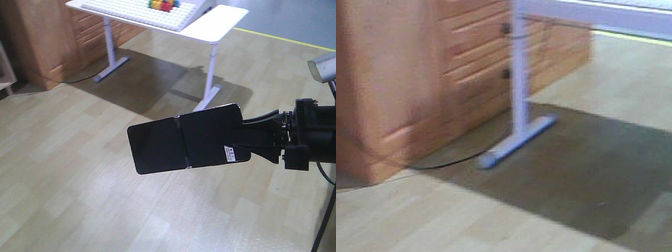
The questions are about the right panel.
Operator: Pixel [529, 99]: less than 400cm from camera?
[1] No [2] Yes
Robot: 2
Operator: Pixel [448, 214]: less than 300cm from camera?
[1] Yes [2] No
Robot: 1
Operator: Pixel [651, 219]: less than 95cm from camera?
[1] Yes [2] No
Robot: 2
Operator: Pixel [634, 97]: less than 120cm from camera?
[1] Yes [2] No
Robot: 2
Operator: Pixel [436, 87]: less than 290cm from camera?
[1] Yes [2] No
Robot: 1
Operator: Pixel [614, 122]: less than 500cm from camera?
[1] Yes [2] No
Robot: 1
